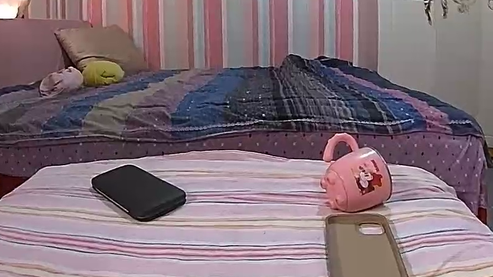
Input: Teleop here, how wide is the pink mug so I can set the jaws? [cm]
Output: 8.3 centimeters.
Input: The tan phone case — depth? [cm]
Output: 34.9 centimeters.
